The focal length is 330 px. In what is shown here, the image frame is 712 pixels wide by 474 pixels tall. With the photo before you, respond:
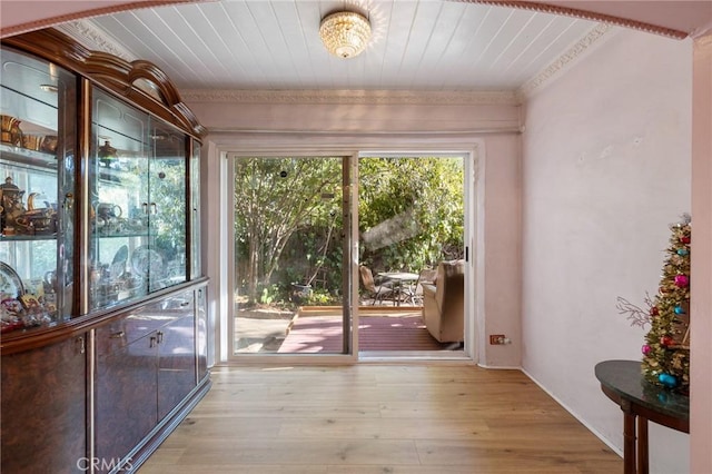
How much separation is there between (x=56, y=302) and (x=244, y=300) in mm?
1733

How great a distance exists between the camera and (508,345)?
297 centimetres

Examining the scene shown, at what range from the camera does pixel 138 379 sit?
5.77 feet

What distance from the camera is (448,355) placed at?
3260 mm

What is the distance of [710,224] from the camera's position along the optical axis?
87cm

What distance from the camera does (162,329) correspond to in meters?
2.00

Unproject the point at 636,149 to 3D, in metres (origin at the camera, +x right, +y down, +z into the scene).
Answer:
(1.46, -0.45, 1.72)

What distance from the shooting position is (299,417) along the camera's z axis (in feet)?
7.21

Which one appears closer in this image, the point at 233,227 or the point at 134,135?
the point at 134,135

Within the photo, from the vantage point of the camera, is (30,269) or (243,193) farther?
(243,193)

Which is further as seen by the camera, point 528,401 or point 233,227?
point 233,227

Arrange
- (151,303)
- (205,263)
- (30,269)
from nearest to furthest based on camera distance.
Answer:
(30,269)
(151,303)
(205,263)

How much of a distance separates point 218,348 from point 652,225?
325 centimetres

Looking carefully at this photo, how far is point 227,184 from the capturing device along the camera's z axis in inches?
121

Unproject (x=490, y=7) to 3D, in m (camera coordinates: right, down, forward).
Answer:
(0.72, -1.24, 1.78)

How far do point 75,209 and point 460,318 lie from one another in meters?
3.25

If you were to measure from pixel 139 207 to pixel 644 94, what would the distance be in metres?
2.87

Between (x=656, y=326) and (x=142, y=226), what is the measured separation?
2625mm

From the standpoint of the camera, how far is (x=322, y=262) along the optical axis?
3.13 meters

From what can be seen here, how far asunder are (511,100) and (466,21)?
1253 millimetres

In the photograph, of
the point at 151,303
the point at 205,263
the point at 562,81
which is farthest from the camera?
the point at 205,263

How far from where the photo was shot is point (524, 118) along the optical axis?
2.88 m

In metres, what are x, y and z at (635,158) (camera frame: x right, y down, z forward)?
(1.46, -0.41, 1.73)
